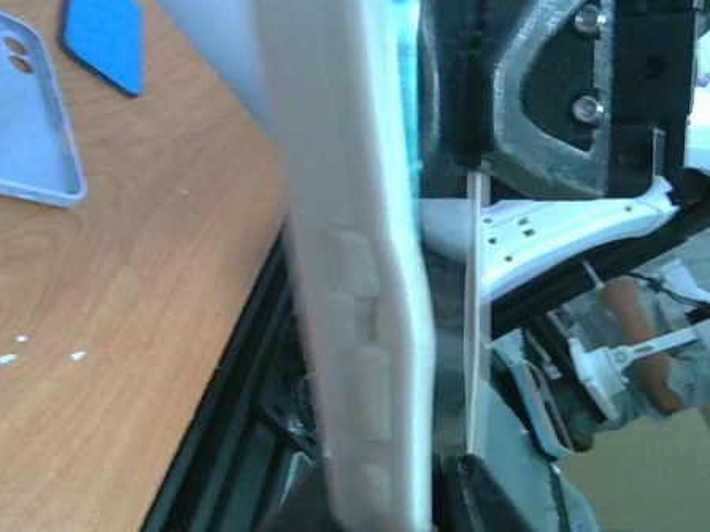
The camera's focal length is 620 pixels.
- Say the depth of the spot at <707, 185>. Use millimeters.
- about 469 millimeters
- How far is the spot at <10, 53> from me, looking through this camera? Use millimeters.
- about 433 millimeters
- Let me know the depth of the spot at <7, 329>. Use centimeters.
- about 32.5 centimeters
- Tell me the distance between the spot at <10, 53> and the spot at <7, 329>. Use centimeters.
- about 21.5 centimeters
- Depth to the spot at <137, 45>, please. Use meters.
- about 0.574 meters
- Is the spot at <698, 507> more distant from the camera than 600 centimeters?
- no
